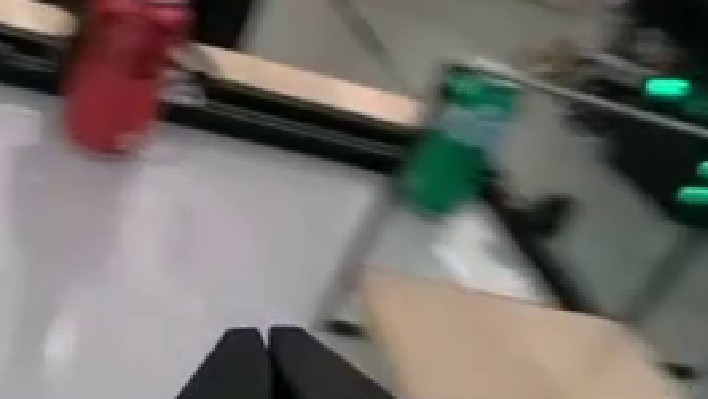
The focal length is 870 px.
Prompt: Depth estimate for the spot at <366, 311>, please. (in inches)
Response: Looks like 20 in.

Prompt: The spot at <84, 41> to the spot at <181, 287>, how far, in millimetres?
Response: Looks like 197 mm.

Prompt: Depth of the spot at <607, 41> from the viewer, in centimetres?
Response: Roughly 470 cm from the viewpoint.

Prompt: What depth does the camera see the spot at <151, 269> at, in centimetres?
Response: That's 52 cm.

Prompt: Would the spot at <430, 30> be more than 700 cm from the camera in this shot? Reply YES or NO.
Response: NO

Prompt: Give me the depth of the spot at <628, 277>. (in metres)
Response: Estimated at 2.95 m.

